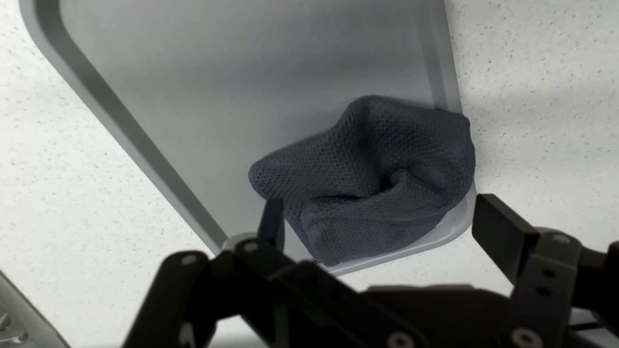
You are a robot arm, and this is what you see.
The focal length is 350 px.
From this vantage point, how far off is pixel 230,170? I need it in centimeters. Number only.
36.2
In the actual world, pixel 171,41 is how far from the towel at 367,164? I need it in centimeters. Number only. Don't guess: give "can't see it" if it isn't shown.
20.0
